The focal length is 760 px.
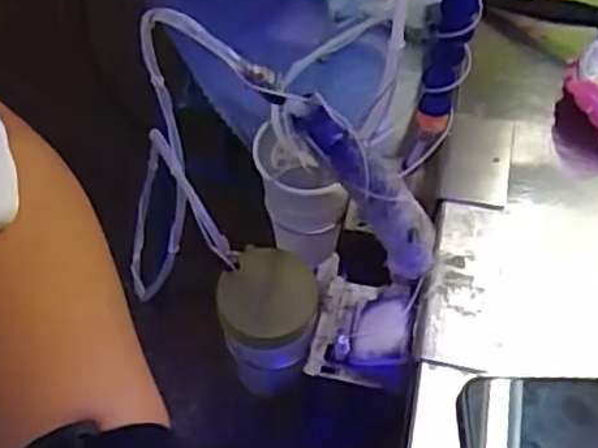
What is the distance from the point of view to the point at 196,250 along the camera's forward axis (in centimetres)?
134.2

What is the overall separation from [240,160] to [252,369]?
1.866ft

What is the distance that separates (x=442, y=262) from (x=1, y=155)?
1.047 feet

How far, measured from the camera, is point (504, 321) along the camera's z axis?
1.698 feet

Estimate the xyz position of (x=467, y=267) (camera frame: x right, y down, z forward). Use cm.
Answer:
(11.9, 3.2, 54.7)

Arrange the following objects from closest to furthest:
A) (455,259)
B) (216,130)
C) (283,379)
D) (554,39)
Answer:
(455,259)
(283,379)
(554,39)
(216,130)

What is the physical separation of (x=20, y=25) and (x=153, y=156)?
0.54 metres

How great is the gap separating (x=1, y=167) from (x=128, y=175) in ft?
3.11

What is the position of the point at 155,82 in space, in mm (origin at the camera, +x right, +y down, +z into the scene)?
(-101, -98, 548)

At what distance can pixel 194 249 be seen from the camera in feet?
4.41

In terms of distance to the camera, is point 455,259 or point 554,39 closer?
point 455,259

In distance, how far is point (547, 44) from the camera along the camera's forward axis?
693 mm

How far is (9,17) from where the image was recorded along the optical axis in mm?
1138

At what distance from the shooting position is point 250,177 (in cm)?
115.2

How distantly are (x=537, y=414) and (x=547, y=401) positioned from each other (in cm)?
1.1

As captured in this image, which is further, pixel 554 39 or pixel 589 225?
pixel 554 39

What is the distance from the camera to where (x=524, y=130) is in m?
0.62

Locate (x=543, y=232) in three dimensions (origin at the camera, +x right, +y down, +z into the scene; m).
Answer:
(0.178, 0.008, 0.565)

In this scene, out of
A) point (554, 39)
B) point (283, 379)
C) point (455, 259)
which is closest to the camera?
point (455, 259)

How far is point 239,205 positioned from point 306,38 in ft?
1.40

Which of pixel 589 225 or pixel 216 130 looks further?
pixel 216 130

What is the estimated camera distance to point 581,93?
0.60m

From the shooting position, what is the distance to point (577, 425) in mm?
463
